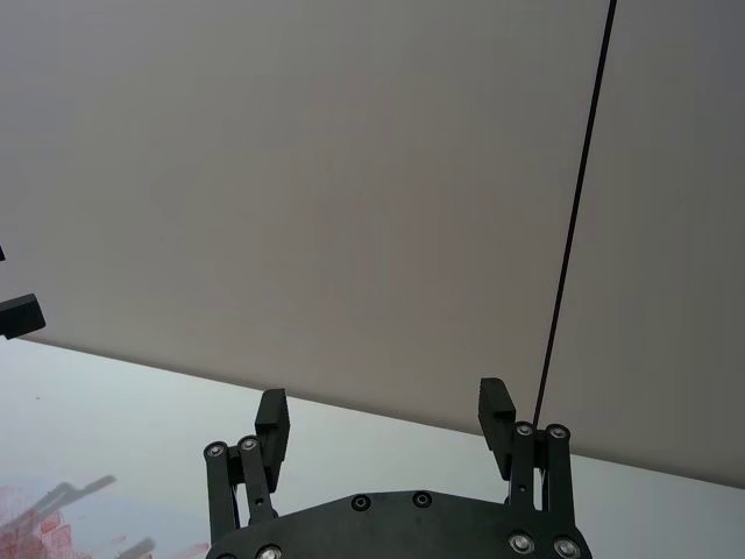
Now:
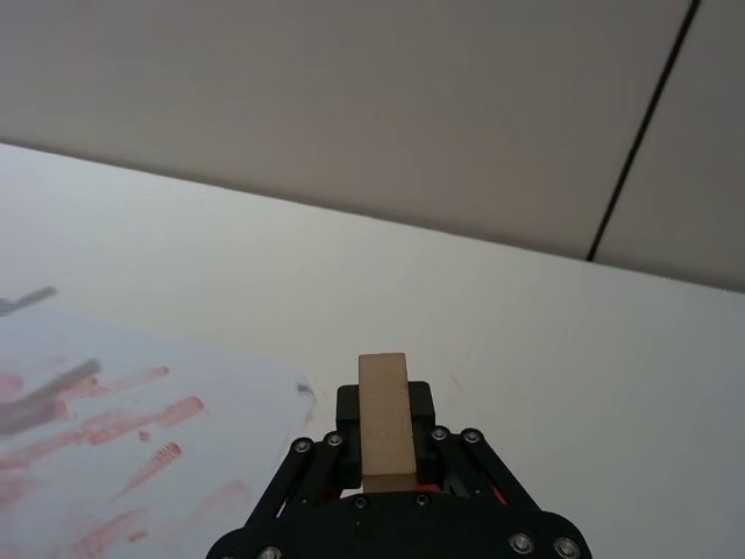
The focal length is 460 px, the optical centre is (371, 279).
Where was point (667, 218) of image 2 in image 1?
[578, 424]
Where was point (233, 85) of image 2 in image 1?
[260, 321]
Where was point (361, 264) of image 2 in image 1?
[356, 463]
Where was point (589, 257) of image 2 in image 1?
hidden
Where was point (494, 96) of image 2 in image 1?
[447, 340]
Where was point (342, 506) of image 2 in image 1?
on the gripper
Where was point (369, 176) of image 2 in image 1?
[360, 389]
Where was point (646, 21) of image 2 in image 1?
[535, 304]
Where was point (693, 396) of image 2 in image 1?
out of view
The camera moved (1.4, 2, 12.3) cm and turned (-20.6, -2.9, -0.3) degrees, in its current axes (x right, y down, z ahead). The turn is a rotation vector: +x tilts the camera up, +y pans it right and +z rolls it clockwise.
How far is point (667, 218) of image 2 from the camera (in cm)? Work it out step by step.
Same point in image 1: (578, 424)
Lens distortion: small
Without the rotation = (578, 424) rotated by (20.6, 2.9, 0.3) degrees = (596, 256)
Parallax in x = 596 - 667 = -71 px
Pixels from centre = 596 - 371 = 225 px
Depth = (focal length * move right - pixels from centre * move ahead) / parallax = (460 * 1.4 - 225 * 12.3) / (-71) = (644 - 2767.5) / (-71) = -2123.5 / (-71) = 29.9 cm
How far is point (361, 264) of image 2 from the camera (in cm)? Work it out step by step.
Same point in image 1: (356, 463)
Lens distortion: small
Without the rotation = (356, 463) rotated by (20.6, 2.9, 0.3) degrees = (379, 289)
Parallax in y = 289 - 264 = 25 px
Pixels from centre = 289 - 279 = 10 px
Depth = (focal length * move down - pixels from centre * move ahead) / parallax = (460 * 2 - 10 * 12.3) / 25 = (920 - 123) / 25 = 797 / 25 = 31.9 cm
